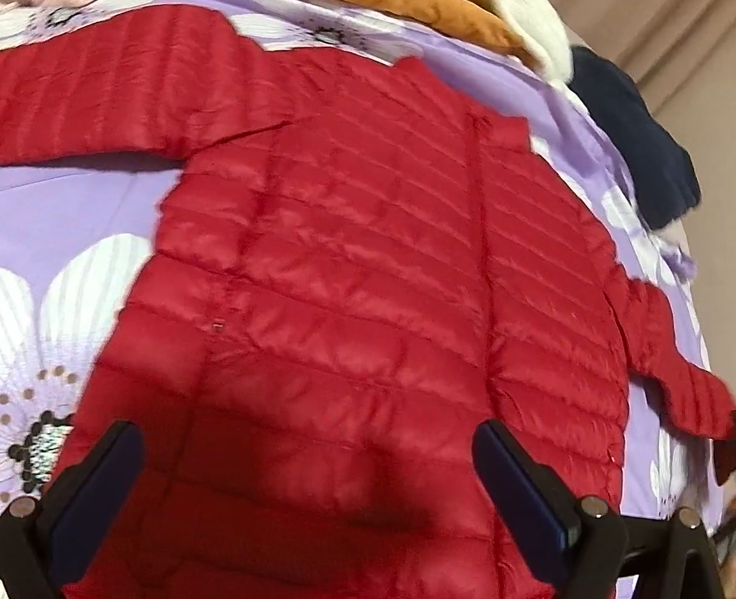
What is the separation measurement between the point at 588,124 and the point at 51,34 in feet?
2.289

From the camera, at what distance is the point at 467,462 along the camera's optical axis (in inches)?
7.62

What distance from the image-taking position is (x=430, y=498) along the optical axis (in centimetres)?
17.5

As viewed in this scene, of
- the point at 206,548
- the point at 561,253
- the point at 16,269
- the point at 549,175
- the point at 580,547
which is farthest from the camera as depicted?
the point at 549,175

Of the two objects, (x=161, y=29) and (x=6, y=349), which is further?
(x=161, y=29)

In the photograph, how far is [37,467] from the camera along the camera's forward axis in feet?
0.414

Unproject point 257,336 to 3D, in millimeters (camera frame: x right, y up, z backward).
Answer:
(-54, -18, -189)

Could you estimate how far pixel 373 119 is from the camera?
1.036 ft

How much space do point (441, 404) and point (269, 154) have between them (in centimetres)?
19.1

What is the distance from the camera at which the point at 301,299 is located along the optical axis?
208mm

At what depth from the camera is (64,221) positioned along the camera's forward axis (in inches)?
7.88

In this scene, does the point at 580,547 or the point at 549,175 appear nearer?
the point at 580,547

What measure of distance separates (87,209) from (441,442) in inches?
10.27

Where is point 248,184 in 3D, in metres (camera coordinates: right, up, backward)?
(-0.073, 0.073, -0.233)

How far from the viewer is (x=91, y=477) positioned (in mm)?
67

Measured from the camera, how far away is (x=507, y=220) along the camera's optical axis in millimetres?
330

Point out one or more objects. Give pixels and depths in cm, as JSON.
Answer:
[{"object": "navy garment", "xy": [631, 136], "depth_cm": 47.2}, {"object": "red quilted puffer jacket", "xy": [363, 303], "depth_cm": 22.1}]

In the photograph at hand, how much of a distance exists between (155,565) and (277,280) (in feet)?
0.499
